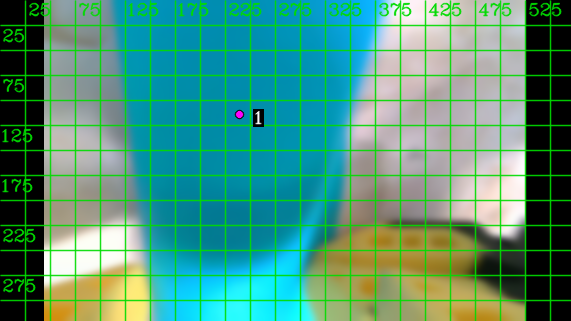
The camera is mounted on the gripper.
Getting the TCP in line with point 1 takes 0.3 in left and 1.4 in up.
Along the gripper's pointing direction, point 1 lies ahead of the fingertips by 1.4 in.
